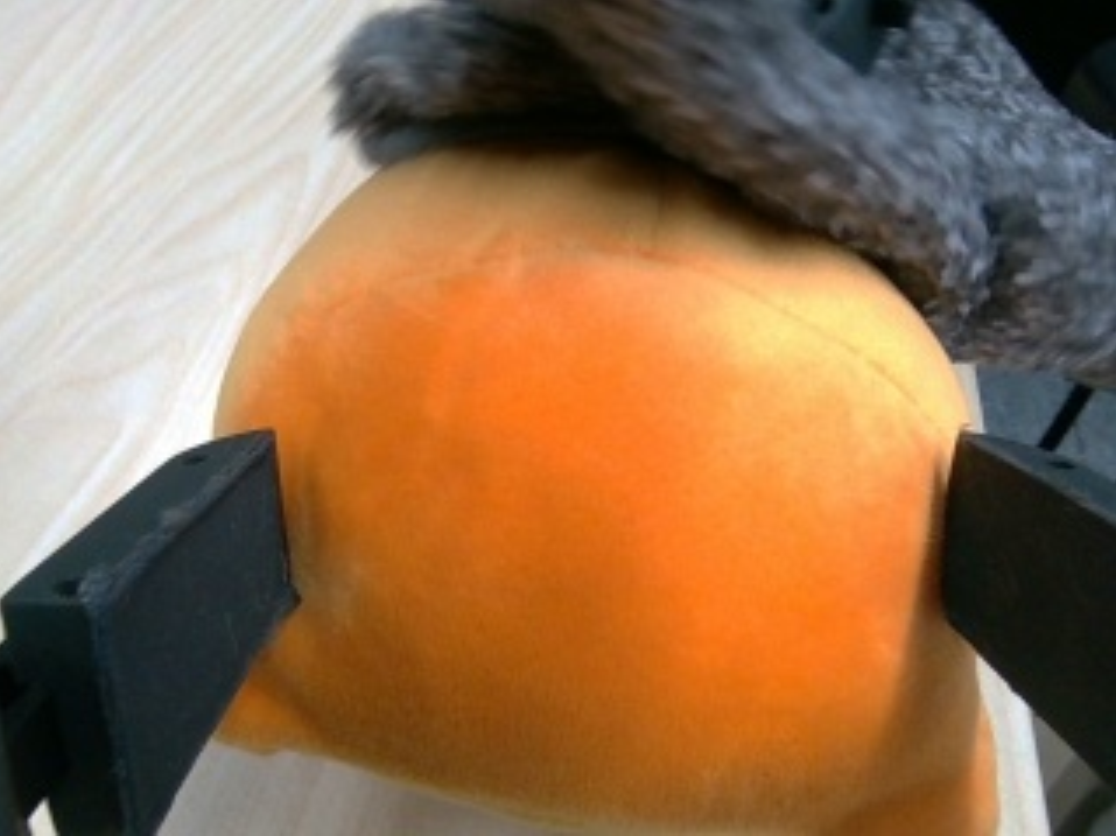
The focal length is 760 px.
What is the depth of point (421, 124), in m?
0.097
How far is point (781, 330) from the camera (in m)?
0.080
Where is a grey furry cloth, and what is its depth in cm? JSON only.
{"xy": [1079, 257], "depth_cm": 12.3}
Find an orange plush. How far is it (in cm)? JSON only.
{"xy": [606, 397], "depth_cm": 8.1}
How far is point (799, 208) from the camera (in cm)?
8.9
